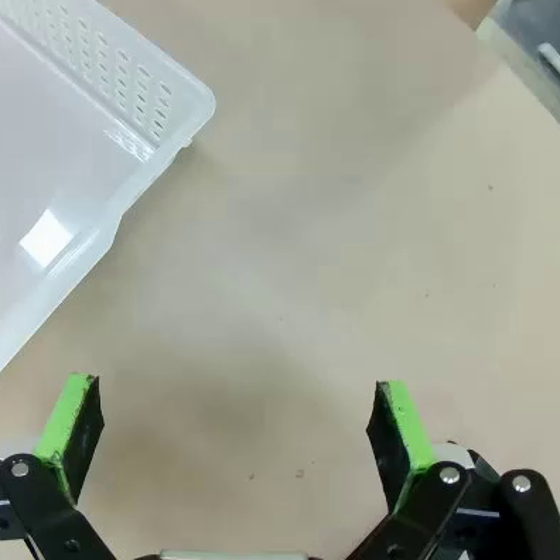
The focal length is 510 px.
**Question:** Does the small white sticker stay within the width that fits between gripper fingers opened to 35 mm? Return JSON.
**Answer:** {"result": true}

**Question:** In the picture, does the path from the small white sticker to the basket at (108,38) go down or up? Return JSON.
**Answer:** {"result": "up"}

